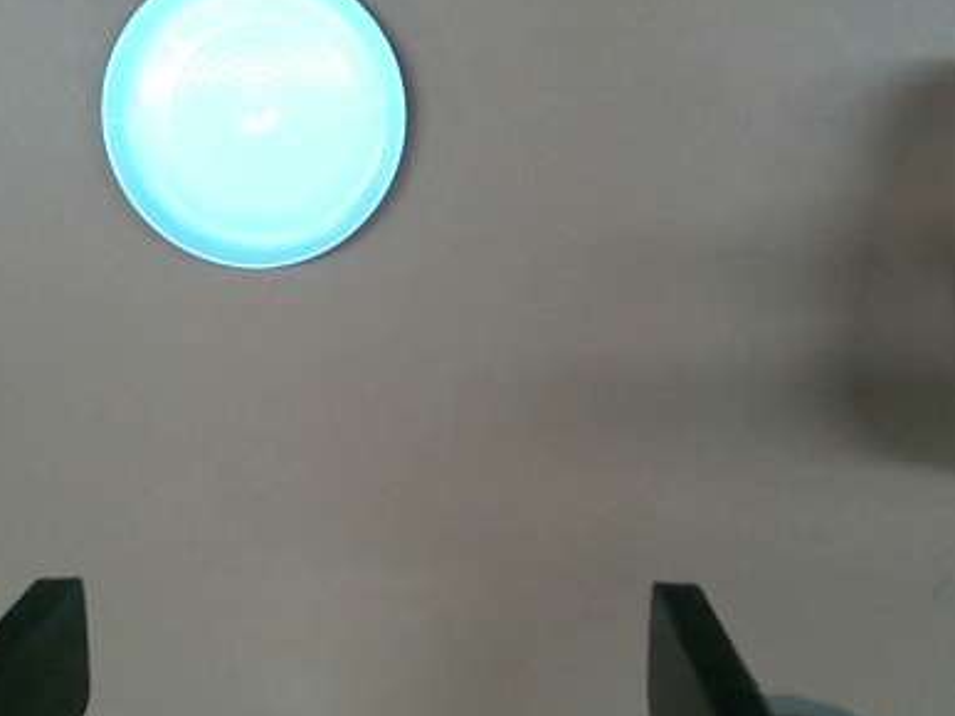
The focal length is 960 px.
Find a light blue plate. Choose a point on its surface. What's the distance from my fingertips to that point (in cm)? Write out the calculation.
Where the fingertips would meet: at (367, 636), depth ≈ 16.4 cm
Light blue plate: at (252, 97), depth ≈ 58.6 cm
Ahead = object depth - fingertip depth = 58.6 - 16.4 = 42.2 cm
Right of the fingertips ≈ -9.6 cm
Down from the fingertips ≈ -17.1 cm
Distance = √(ahead² + right² + down²) = √(42.2² + (-9.6)² + (-17.1)²) = 46.5 cm
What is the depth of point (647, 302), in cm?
60.4
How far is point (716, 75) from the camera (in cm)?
58.1
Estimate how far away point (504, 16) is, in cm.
58.0
